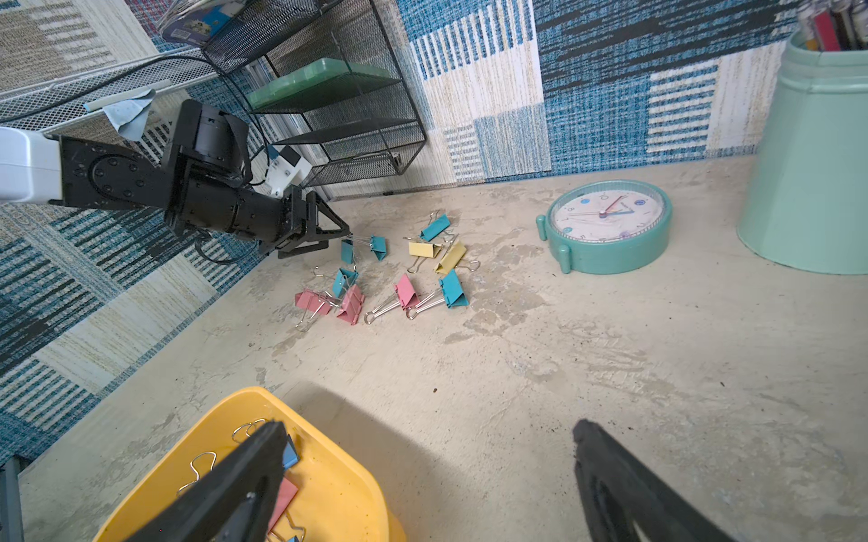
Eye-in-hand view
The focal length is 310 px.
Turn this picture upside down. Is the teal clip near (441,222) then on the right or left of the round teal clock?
right
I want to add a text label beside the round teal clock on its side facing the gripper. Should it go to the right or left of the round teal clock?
left
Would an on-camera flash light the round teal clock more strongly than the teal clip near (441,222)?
yes
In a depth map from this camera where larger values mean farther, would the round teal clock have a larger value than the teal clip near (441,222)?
no
